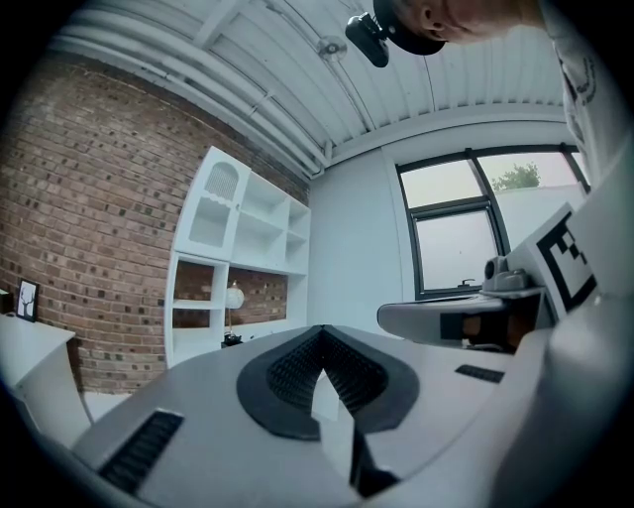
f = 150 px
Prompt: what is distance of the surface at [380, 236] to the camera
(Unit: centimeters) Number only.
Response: 130.4

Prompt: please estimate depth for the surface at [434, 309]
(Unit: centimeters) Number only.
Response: 8.7

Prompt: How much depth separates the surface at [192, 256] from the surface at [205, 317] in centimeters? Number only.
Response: 22.5

